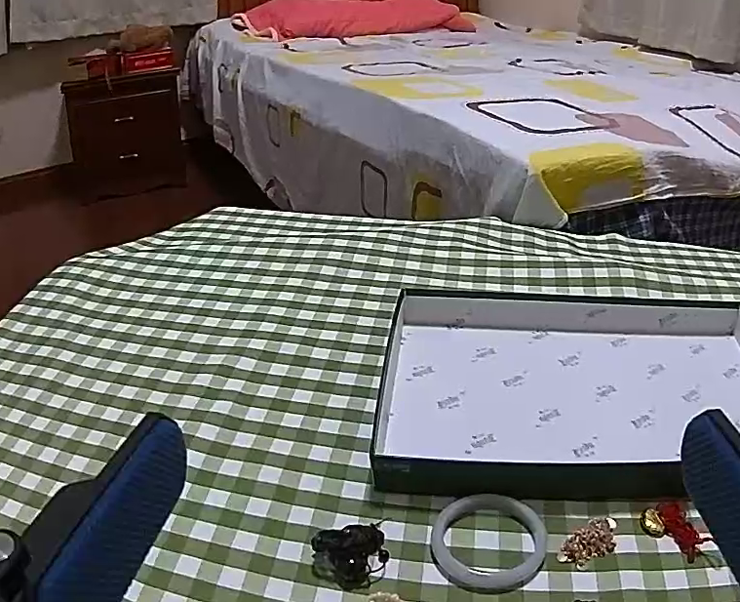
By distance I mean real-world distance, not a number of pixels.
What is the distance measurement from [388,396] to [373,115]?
76.4 cm

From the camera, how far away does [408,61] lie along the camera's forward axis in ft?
4.935

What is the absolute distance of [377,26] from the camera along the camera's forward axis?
2140 millimetres

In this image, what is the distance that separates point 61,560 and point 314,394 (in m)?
0.395

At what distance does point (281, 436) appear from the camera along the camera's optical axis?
1.394 feet

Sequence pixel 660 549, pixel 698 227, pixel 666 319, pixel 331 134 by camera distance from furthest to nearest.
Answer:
pixel 331 134
pixel 698 227
pixel 666 319
pixel 660 549

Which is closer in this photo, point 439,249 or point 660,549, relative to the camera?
point 660,549

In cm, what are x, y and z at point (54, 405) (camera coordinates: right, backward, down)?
(-26.2, -44.3, 8.9)

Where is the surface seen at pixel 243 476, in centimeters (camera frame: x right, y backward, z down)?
(-8.7, -38.9, 11.9)

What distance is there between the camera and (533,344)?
511 mm

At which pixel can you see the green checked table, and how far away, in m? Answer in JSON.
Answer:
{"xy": [242, 364], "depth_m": 0.496}

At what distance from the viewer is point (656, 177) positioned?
847 mm

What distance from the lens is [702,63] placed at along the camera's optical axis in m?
1.756

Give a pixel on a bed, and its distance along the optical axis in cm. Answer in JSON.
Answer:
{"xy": [515, 127], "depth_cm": 90.1}

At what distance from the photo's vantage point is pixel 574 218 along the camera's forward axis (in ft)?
2.642

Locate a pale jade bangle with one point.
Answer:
[486, 540]

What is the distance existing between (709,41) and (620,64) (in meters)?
0.406

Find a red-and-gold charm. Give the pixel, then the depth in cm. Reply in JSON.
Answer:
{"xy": [675, 523], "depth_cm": 32.4}

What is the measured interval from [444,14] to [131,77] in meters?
1.288

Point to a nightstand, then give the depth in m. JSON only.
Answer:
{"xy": [123, 140], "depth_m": 2.093}

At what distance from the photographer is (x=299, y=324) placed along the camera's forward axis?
21.66 inches

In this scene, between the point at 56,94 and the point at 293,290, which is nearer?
the point at 293,290
